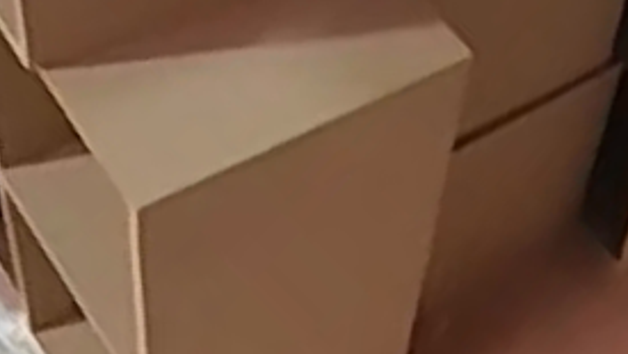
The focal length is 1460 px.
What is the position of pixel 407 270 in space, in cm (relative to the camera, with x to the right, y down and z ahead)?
(3.2, 3.2, 50.1)

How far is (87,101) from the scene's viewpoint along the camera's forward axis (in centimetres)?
39.6

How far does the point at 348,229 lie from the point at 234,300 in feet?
0.138

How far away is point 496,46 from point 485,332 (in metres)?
0.154

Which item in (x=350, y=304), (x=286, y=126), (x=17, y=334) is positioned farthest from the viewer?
(x=17, y=334)

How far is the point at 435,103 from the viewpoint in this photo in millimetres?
425

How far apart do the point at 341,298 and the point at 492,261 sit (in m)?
0.151

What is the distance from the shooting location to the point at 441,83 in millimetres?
416

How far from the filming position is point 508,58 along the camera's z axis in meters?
0.514

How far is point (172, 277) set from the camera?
0.413m

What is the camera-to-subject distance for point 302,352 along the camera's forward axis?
0.504m

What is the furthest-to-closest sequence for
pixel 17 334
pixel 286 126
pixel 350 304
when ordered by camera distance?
pixel 17 334, pixel 350 304, pixel 286 126

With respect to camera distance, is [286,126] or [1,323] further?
[1,323]

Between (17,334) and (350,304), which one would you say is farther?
(17,334)

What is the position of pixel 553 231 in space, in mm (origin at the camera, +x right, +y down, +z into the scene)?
(103, 24, 627)

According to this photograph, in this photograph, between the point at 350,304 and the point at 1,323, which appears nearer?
the point at 350,304

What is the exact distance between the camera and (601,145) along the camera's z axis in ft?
1.965

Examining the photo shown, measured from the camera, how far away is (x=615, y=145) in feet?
1.950

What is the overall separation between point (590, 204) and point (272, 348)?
7.67 inches

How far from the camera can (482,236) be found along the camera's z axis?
62.4cm

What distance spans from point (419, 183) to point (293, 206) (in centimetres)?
5.4

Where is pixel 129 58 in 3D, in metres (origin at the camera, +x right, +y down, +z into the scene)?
(-0.052, -0.033, 0.409)

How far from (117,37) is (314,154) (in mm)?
63
